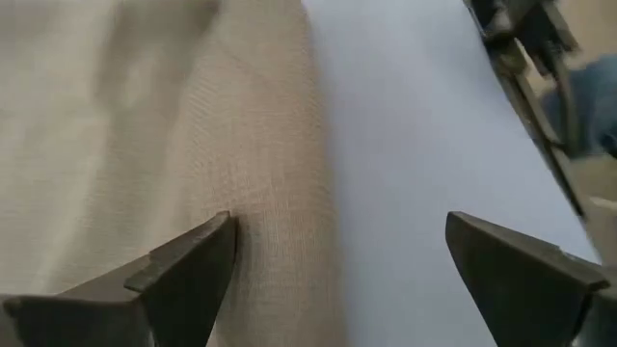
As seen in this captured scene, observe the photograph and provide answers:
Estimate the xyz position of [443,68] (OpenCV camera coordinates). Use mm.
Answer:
(88, -72, 206)

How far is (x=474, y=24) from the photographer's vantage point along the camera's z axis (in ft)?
0.739

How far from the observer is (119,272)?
0.066 meters

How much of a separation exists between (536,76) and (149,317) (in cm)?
23.0

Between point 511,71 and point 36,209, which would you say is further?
point 511,71

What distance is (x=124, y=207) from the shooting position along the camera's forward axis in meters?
0.155

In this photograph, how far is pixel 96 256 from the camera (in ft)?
0.471

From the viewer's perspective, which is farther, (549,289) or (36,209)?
(36,209)

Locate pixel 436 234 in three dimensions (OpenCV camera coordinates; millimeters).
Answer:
(62, 29, 154)

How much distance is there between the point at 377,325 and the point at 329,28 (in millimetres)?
195

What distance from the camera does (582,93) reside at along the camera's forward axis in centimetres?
18.3

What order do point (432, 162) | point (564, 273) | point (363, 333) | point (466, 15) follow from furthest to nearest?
point (466, 15) > point (432, 162) > point (363, 333) > point (564, 273)

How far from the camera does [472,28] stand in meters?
0.224

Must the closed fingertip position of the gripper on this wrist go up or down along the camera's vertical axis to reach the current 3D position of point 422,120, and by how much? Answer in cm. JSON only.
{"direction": "up", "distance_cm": 5.3}

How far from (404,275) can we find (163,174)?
131mm

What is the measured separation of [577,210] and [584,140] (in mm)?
47

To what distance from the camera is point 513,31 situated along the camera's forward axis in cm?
19.3

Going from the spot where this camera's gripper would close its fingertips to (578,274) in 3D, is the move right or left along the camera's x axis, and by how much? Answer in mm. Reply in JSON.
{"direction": "right", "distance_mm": 45}

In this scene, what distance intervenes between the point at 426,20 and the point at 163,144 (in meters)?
0.201

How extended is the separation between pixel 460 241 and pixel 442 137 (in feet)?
0.323

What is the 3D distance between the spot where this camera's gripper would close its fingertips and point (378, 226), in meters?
0.053

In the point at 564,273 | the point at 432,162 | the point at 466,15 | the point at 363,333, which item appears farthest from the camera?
the point at 466,15

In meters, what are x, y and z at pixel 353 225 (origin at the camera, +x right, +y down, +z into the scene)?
(0.021, 0.024, 0.157)

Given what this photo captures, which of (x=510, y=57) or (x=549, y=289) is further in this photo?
(x=510, y=57)

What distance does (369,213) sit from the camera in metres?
0.160

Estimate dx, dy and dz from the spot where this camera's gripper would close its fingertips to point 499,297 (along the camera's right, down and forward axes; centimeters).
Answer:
(3.9, 1.2, -2.9)

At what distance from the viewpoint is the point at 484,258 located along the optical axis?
86 mm
